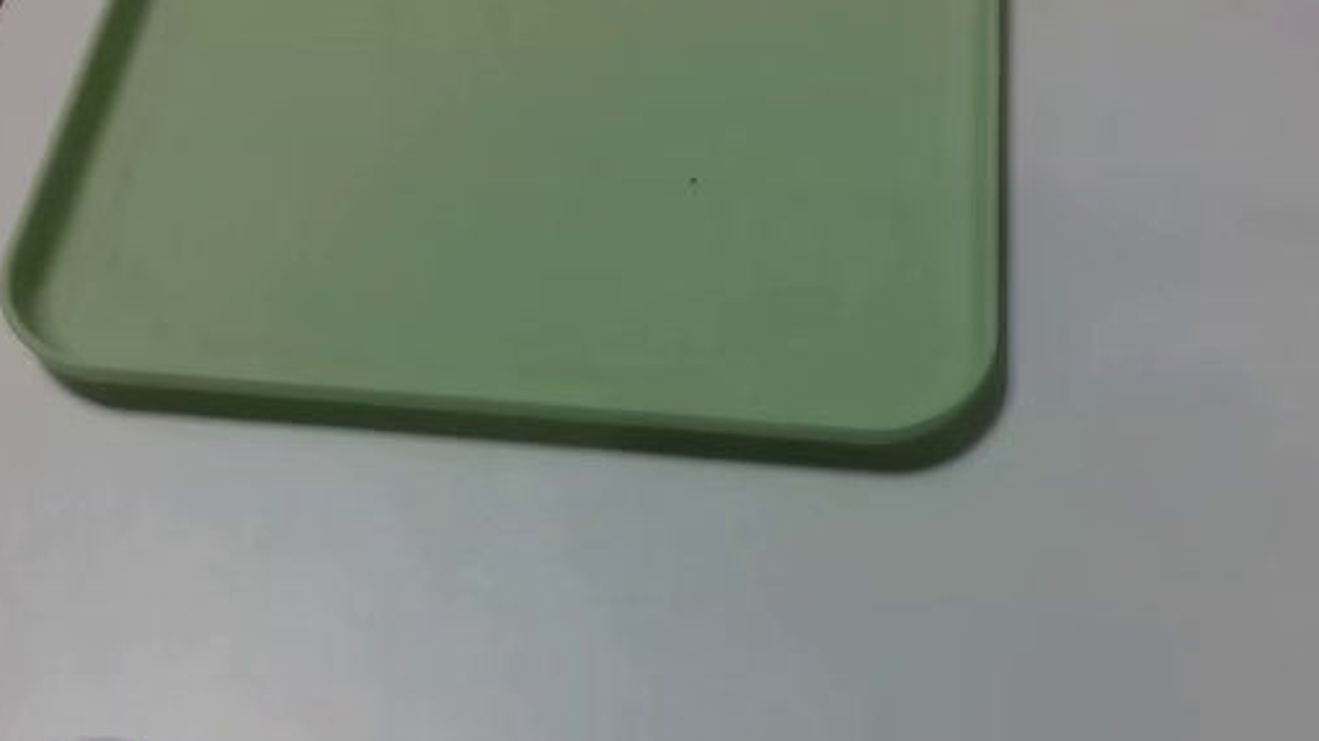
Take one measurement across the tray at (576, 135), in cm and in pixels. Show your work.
Actual span: about 26.4 cm
Edges: (56, 140), (1001, 146)
Span in the image = sqrt((1001 - 56)^2 + (146 - 140)^2) = 945 px
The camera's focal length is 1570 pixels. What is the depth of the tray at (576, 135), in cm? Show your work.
Depth = focal length * actual span / span in the image = 1570 * 26.4 / 945 = 43.9 cm
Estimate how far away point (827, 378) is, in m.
0.40
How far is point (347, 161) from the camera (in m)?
0.44
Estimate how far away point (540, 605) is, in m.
0.37
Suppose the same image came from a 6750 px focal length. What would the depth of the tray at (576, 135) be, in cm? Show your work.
Depth = focal length * actual span / span in the image = 6750 * 26.4 / 945 = 188.6 cm
